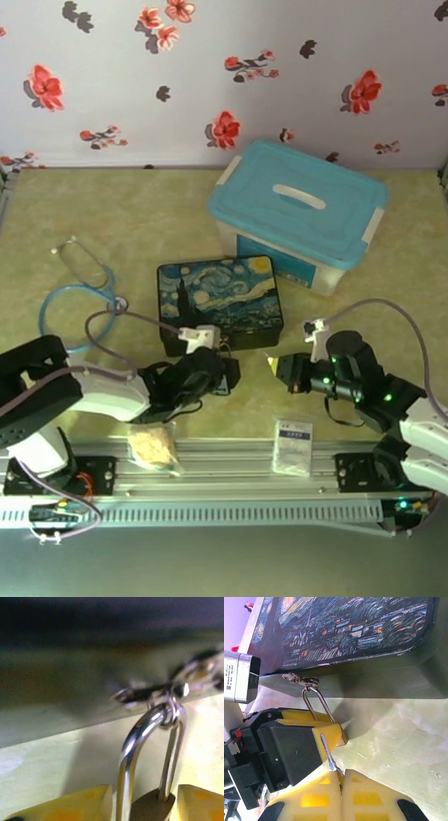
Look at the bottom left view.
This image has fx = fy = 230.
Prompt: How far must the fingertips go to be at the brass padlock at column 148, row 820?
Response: About 1.8cm

